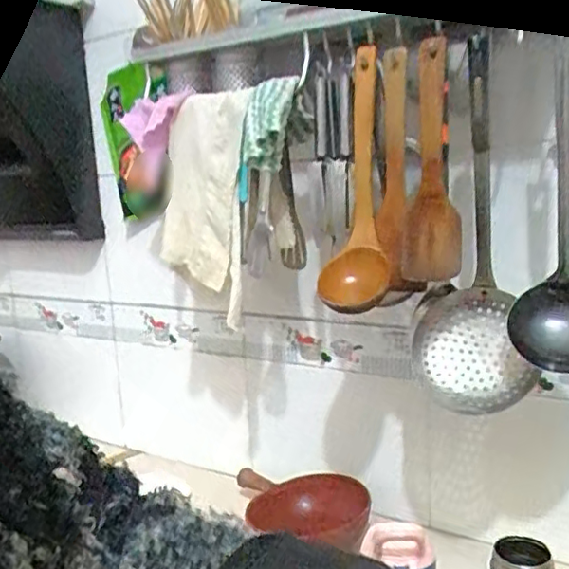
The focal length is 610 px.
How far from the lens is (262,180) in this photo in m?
0.781

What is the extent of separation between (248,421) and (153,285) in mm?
316

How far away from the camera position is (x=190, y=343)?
45.08 inches

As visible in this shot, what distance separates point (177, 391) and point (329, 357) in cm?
35.2

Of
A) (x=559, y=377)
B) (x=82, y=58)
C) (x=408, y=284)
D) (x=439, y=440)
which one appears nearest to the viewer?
(x=408, y=284)

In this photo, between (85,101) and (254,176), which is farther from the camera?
(85,101)

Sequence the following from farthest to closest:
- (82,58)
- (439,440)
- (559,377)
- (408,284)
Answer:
(82,58)
(439,440)
(559,377)
(408,284)

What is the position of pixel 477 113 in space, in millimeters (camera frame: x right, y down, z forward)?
(219, -194, 690)

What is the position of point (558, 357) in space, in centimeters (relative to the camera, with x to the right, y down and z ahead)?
(28.4, 7.6, 63.1)

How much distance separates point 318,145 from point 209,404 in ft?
1.887

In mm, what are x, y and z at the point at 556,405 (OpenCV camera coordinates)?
(360, 160, 805)

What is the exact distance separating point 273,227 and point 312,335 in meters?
0.250

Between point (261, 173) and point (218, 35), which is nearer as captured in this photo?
point (261, 173)

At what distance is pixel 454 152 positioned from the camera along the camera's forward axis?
30.04 inches

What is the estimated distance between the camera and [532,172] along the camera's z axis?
0.695 meters

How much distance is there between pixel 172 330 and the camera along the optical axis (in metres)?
1.164

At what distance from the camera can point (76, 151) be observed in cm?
119.8

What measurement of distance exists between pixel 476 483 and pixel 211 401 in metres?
0.495

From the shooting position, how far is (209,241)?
0.826 meters

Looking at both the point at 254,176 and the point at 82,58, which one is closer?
the point at 254,176

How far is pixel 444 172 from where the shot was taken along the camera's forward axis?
70.7 cm

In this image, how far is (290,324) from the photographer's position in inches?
39.46

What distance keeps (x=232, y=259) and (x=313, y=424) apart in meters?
0.365
